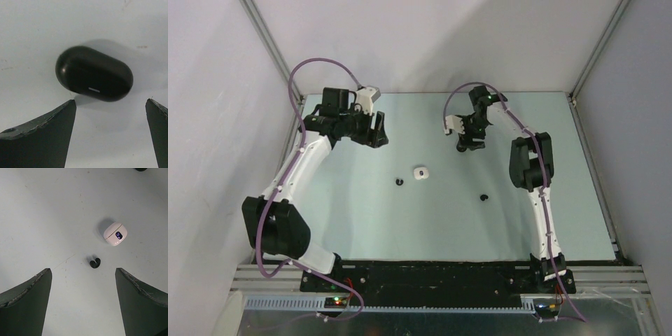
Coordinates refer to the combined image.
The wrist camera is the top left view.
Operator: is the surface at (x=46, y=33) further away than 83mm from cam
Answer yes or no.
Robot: Yes.
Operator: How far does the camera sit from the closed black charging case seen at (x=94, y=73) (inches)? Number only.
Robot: 4.7
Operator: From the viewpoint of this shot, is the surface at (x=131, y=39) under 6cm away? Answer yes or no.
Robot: No.
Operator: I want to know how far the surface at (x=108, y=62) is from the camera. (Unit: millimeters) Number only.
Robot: 122
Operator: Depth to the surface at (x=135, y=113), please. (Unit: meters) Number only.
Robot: 0.168
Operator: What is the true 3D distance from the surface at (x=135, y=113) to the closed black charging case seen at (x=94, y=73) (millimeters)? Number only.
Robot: 82
